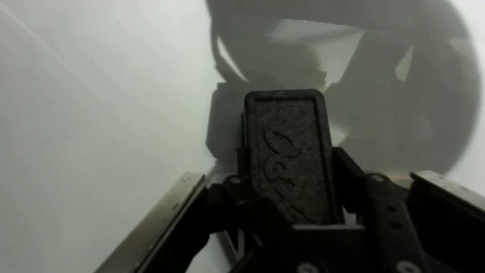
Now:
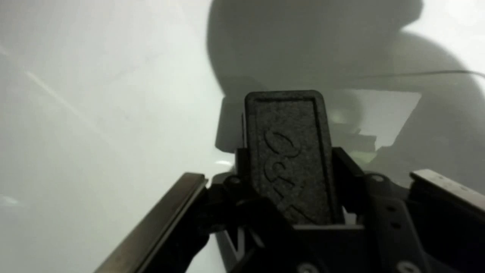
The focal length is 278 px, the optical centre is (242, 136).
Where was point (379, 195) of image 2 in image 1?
on the gripper
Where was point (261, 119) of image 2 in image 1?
moved
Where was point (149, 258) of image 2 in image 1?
on the gripper
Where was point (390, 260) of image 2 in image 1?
on the gripper
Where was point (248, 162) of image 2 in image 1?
on the gripper
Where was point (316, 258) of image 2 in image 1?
on the gripper
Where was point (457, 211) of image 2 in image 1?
on the gripper
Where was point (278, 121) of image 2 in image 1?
moved
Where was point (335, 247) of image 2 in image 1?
on the gripper
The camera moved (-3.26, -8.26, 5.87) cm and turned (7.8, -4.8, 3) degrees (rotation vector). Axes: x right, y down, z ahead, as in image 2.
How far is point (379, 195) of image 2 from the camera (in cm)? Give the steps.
Match in image 1: it moves with the camera, so can't triangulate
Depth ≈ 10.9 cm
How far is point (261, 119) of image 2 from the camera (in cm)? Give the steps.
Match in image 1: it moved, so can't triangulate
Depth ≈ 15.8 cm
